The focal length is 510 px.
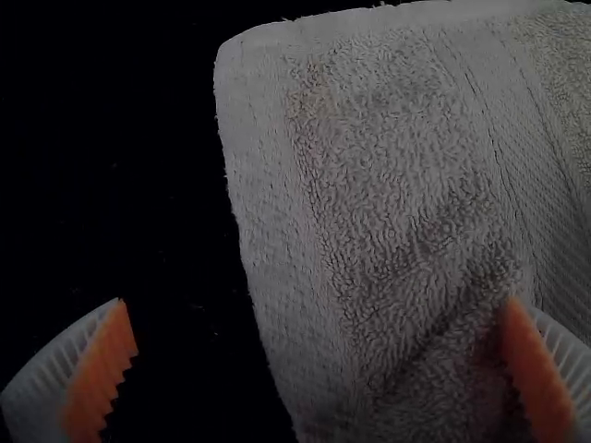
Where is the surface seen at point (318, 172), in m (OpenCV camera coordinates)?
(-0.001, -0.015, 0.126)

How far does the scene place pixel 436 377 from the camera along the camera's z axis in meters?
0.118

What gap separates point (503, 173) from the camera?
12.6 cm

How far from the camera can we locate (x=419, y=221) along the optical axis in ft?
0.403

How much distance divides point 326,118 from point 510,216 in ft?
0.177

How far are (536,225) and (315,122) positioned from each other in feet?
0.210

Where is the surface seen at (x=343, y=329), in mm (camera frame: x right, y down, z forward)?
(5, 23, 119)

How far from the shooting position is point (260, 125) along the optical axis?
12.9 centimetres

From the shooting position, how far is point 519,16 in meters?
0.138

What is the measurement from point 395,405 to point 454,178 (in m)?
0.059

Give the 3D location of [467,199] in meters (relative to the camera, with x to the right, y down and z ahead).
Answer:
(0.037, -0.008, 0.124)

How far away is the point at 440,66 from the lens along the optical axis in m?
0.134

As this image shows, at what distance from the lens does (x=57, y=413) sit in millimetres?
86

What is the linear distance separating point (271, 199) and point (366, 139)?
2.8 cm

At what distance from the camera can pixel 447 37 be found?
136 millimetres

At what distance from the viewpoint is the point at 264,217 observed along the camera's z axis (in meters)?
0.124
